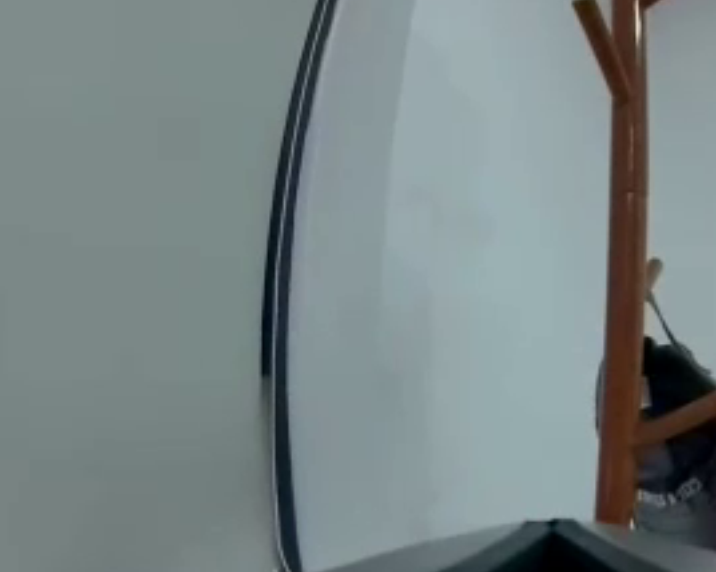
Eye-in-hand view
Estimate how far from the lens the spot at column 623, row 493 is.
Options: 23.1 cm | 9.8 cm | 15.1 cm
23.1 cm
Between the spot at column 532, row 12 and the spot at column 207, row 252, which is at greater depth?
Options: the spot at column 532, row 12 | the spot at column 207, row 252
the spot at column 532, row 12
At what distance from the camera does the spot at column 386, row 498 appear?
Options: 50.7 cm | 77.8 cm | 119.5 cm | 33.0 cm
50.7 cm
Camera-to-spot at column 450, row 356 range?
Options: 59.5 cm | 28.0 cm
59.5 cm
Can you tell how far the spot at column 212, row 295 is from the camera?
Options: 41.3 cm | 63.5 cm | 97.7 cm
63.5 cm
